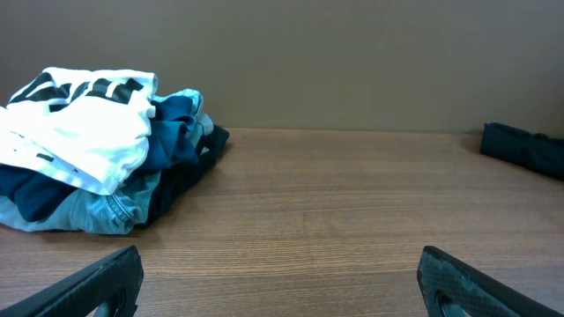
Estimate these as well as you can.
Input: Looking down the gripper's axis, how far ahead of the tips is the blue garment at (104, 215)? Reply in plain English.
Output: 16.7 centimetres in the pointing direction.
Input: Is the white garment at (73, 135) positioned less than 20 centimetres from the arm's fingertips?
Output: no
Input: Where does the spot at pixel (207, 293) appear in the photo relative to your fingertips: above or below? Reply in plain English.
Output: The spot at pixel (207, 293) appears below the fingertips in the photo.
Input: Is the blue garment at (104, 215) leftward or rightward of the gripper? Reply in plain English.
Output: I'd say left.
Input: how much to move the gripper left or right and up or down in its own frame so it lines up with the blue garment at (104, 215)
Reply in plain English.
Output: The in-plane displacement from the gripper axis to the blue garment at (104, 215) amounts to 18.3 centimetres to the left and 10.9 centimetres down.
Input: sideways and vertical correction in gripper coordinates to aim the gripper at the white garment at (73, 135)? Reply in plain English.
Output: The gripper should go 21.3 centimetres to the left and 3.3 centimetres down.
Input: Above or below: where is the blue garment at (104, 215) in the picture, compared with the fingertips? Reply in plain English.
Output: The blue garment at (104, 215) appears above the fingertips in the picture.
